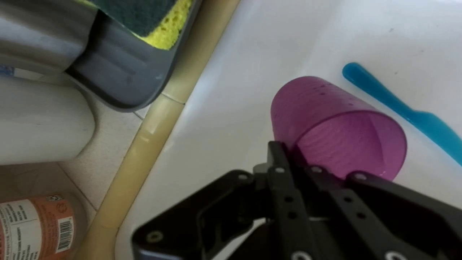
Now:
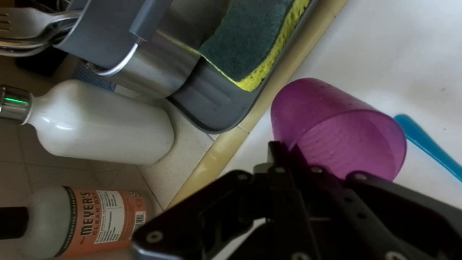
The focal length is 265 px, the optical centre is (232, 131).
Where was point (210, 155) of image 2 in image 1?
[140, 136]
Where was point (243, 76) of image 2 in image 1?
[150, 28]
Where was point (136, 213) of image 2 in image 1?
[59, 221]
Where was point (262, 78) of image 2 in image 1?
[179, 30]
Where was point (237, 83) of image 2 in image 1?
[145, 38]
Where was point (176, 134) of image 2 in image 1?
[97, 117]
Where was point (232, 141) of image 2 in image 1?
[165, 116]
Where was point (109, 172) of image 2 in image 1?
[27, 174]
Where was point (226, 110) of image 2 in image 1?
[142, 78]
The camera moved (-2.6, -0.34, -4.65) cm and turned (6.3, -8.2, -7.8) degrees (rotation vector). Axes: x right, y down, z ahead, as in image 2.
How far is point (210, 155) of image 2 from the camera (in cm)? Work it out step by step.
Match in image 1: (140, 136)
Lens distortion: small
With the camera's turn undone = (140, 136) rotated by (-6.3, 8.2, 7.8) degrees = (179, 155)
Parallax in x = 179 − 210 = -31 px
Pixels from centre = 179 − 232 = -53 px
Depth = (focal length × move right − pixels from centre × move ahead) ÷ parallax = (265 × (-2.6) − (-53) × (-4.65)) ÷ (-31) = (-689 − 246.45) ÷ (-31) = -935.45 ÷ (-31) = 30.2 cm
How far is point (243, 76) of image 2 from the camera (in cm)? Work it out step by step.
Match in image 1: (150, 28)
Lens distortion: small
With the camera's turn undone = (150, 28) rotated by (-6.3, 8.2, 7.8) degrees = (204, 56)
Parallax in x = 204 − 243 = -39 px
Pixels from centre = 204 − 232 = -28 px
Depth = (focal length × move right − pixels from centre × move ahead) ÷ parallax = (265 × (-2.6) − (-28) × (-4.65)) ÷ (-39) = (-689 − 130.2) ÷ (-39) = -819.2 ÷ (-39) = 21.0 cm
